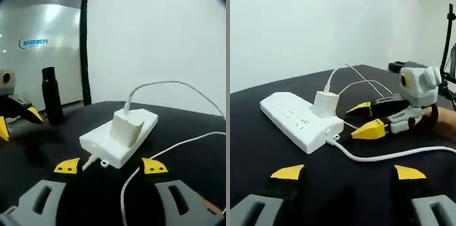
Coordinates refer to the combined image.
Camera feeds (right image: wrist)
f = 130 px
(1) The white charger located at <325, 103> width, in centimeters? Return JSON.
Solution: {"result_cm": 4.5}
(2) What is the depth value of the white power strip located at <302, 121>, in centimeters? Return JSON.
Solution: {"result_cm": 24.5}
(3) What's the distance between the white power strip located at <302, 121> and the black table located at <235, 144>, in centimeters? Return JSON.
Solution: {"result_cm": 15.6}
